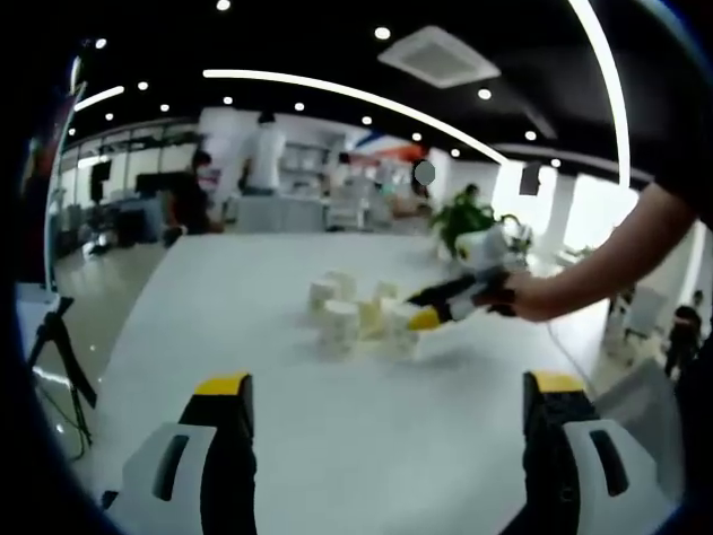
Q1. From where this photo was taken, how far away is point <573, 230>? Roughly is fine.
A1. 3.42 m

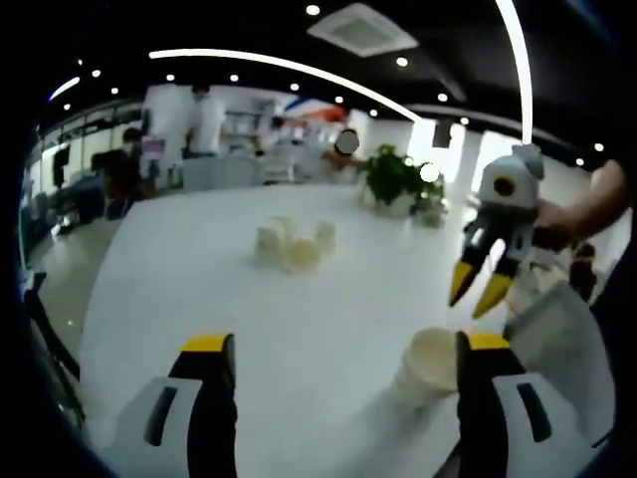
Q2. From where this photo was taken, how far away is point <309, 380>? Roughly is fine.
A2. 0.21 m

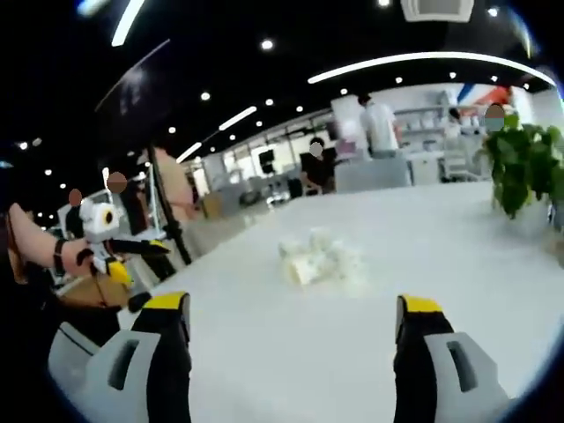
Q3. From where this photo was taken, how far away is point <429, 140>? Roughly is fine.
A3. 3.40 m

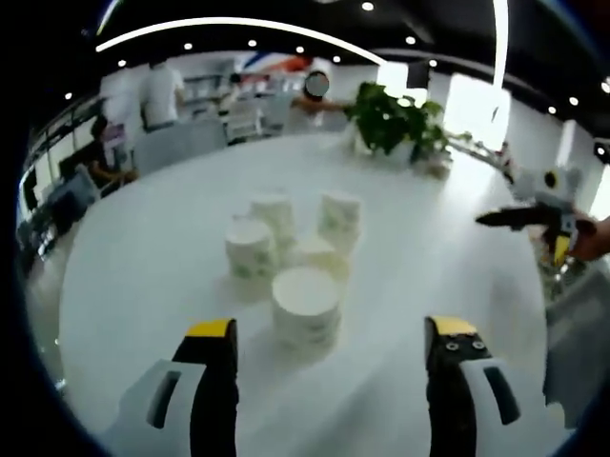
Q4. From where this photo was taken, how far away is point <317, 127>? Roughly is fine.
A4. 1.41 m

